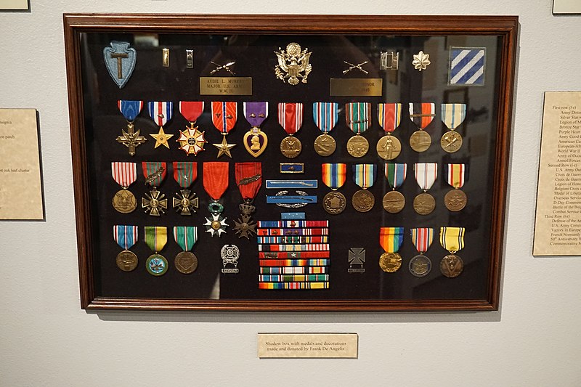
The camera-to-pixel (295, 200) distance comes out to seventy-nine centimetres.
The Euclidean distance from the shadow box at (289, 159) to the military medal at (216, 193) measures twelve centimetres.
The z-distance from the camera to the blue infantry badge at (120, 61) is seventy-six centimetres.
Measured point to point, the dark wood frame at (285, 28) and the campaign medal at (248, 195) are twenty-four centimetres apart.
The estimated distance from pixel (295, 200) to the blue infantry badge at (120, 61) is thirty-two centimetres.
